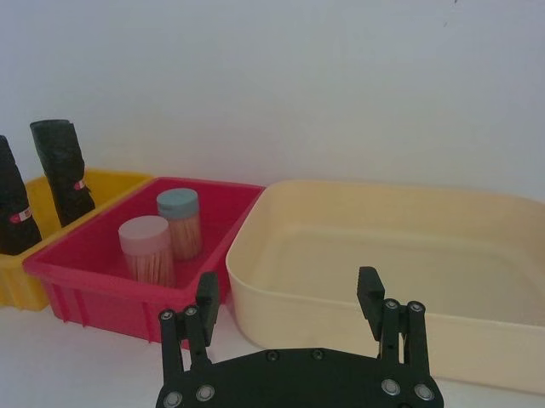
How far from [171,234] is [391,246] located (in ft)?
0.94

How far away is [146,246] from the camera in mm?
323

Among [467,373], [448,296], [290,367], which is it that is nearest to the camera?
[290,367]

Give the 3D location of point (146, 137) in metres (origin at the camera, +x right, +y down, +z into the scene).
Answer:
(-0.209, -0.109, 0.544)

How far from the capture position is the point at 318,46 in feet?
1.39

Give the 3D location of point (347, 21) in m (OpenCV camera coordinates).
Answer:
(0.089, -0.222, 0.402)

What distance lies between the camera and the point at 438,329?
0.25 m

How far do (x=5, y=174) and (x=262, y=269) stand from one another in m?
0.29

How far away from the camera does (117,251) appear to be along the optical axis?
41.5 cm

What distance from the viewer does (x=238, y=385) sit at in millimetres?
103

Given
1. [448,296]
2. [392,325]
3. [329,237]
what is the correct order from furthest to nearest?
[329,237] > [448,296] > [392,325]

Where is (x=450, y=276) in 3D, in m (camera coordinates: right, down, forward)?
(0.213, 0.088, 0.402)

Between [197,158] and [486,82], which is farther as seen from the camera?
[197,158]

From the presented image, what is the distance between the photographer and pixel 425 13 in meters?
0.38

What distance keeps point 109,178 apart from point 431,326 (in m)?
0.48

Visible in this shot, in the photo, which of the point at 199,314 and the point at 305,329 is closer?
the point at 199,314

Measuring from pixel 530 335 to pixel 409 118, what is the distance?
29.1 centimetres

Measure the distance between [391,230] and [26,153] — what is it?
644mm

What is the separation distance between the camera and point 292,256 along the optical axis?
1.420 ft

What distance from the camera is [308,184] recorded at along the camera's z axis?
1.532 feet

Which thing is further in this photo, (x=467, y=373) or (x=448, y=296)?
(x=448, y=296)

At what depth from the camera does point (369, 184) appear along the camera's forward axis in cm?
45.6

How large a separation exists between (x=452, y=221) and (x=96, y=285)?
426mm
